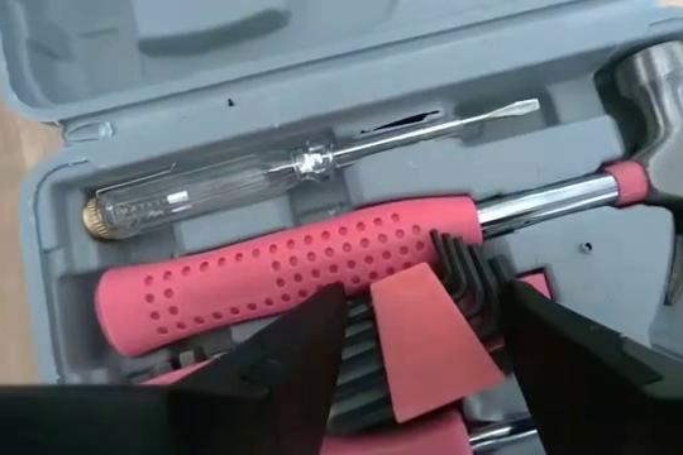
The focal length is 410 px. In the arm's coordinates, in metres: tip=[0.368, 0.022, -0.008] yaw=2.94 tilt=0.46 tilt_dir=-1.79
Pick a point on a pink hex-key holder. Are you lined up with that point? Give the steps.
Pink hex-key holder: pixel (428, 331)
Spot straight below the gripper: (422, 299)
Offset right in the image ≈ -0.001 m
Offset up in the image ≈ -0.007 m
Image right, in the arm's axes = (cos(yaw), sin(yaw)) = (cos(2.94), sin(2.94)) = (-0.980, 0.200)
Image up, in the arm's axes = (-sin(yaw), cos(yaw)) = (-0.200, -0.980)
Move = offset right × image right + offset up × image up = -0.001 × (-0.980, 0.200) + (-0.007) × (-0.200, -0.980) = (0.002, 0.007) m
New position = tip + move = (0.368, 0.022) + (0.002, 0.007) = (0.370, 0.029) m
Distance to move = √(0.002² + 0.007²) = 0.007 m
Lined up (within 0.02 m)? 0.007 < 0.02, so yes
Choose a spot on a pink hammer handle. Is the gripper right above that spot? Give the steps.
Pink hammer handle: pixel (281, 273)
Spot straight below the gripper: (422, 299)
Offset right in the image ≈ -0.036 m
Offset up in the image ≈ 0.006 m
Image right, in the arm's axes = (cos(yaw), sin(yaw)) = (cos(2.94), sin(2.94)) = (-0.980, 0.200)
Image up, in the arm's axes = (-sin(yaw), cos(yaw)) = (-0.200, -0.980)
Move = offset right × image right + offset up × image up = -0.036 × (-0.980, 0.200) + 0.006 × (-0.200, -0.980) = (0.034, -0.013) m
New position = tip + move = (0.368, 0.022) + (0.034, -0.013) = (0.402, 0.009) m
Distance to move = √(0.034² + (-0.013)²) = 0.036 m
Lined up (within 0.02 m)? 0.036 ≥ 0.02, so no
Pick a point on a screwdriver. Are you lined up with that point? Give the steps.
Screwdriver: pixel (305, 159)
Spot straight below the gripper: (422, 299)
Offset right in the image ≈ -0.032 m
Offset up in the image ≈ 0.036 m
Image right, in the arm's axes = (cos(yaw), sin(yaw)) = (cos(2.94), sin(2.94)) = (-0.980, 0.200)
Image up, in the arm's axes = (-sin(yaw), cos(yaw)) = (-0.200, -0.980)
Move = offset right × image right + offset up × image up = -0.032 × (-0.980, 0.200) + 0.036 × (-0.200, -0.980) = (0.024, -0.042) m
New position = tip + move = (0.368, 0.022) + (0.024, -0.042) = (0.392, -0.020) m
Distance to move = √(0.024² + (-0.042)²) = 0.048 m
Lined up (within 0.02 m)? 0.048 ≥ 0.02, so no
